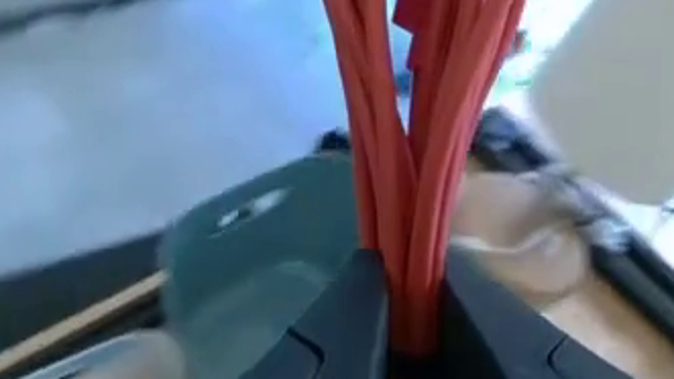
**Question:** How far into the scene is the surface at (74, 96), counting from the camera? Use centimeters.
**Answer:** 170.4 centimeters.

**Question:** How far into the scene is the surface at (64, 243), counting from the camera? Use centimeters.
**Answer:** 142.6 centimeters.

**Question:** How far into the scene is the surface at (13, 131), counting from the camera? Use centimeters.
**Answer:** 156.6 centimeters.

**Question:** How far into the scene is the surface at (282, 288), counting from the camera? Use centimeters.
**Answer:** 53.4 centimeters.

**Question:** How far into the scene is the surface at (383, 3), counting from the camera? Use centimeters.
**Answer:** 9.6 centimeters.

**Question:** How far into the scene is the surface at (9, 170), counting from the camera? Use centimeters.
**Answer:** 149.1 centimeters.

